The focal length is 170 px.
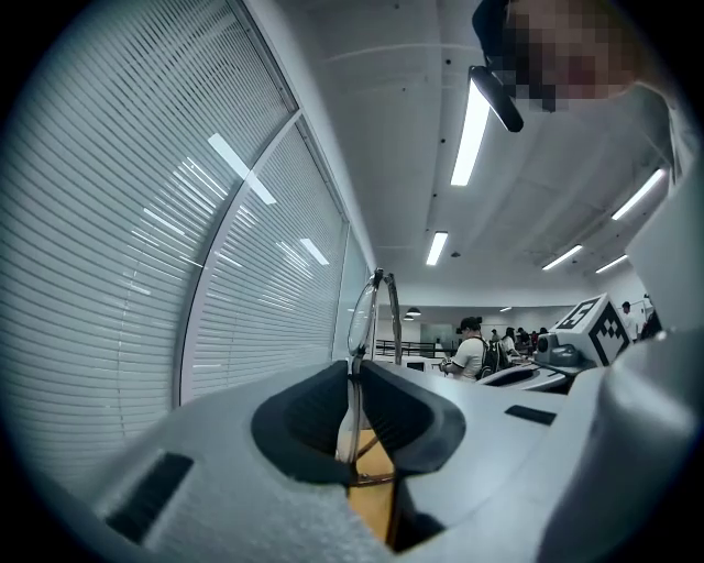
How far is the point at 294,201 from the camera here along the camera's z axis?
2.553 feet

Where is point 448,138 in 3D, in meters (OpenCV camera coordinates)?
(1.233, -1.843, 1.580)

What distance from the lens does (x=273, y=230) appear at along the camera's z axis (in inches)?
25.40

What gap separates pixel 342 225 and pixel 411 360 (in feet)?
6.13

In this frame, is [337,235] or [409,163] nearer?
[337,235]

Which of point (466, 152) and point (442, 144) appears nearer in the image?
point (466, 152)

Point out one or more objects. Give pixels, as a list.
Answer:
- thin wire-rimmed glasses (363, 313)

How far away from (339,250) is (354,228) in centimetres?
53.9

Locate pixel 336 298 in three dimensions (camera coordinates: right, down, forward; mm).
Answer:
(-142, 157, 1372)

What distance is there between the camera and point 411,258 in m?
4.26

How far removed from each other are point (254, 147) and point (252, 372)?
2.780 feet

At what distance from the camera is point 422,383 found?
0.07 meters

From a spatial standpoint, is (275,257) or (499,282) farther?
(499,282)

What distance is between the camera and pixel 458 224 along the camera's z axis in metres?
3.03

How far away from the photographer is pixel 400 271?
4.32 meters

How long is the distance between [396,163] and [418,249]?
7.317 feet

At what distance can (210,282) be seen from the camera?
385mm

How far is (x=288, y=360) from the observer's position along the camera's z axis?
2.459ft
